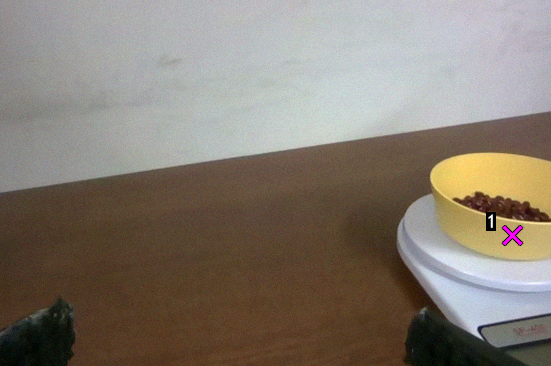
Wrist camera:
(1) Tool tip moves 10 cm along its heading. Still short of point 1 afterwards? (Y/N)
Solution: Y
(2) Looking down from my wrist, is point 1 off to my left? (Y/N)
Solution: N
